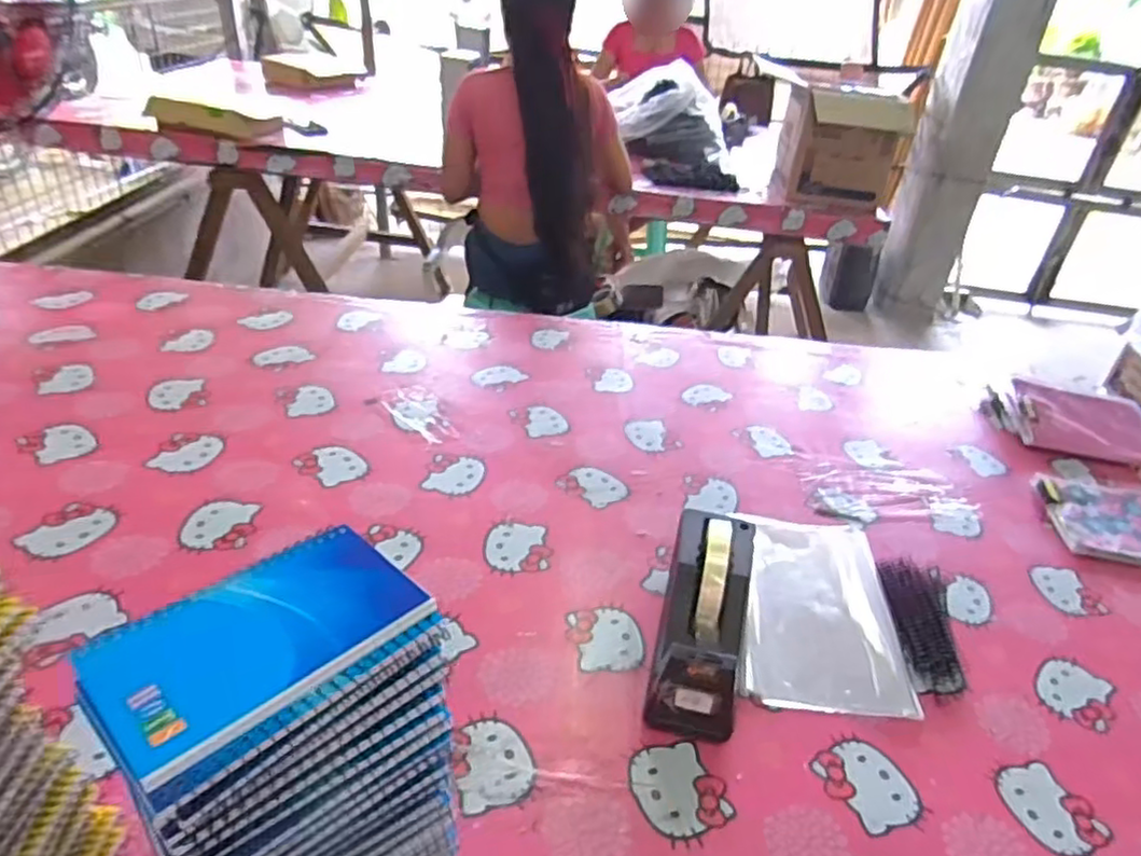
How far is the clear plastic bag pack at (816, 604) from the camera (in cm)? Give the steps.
Edge pixels: (828, 525), (828, 714)
Physical size ≈ 20.1 cm
Apparent size = 714 − 525 = 189 px
Focal length ≈ 710 px
Distance from the camera = focal length × physical size ÷ apparent size = 710 × 20.1 ÷ 189 = 75.5 cm
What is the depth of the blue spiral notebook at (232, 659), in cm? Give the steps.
Edge pixels: (97, 733), (383, 554)
Physical size ≈ 15.4 cm
Apparent size = √((383 − 97)² + (733 − 554)²) = 337 px
Distance from the camera = focal length × physical size ÷ apparent size = 710 × 15.4 ÷ 337 = 32.4 cm
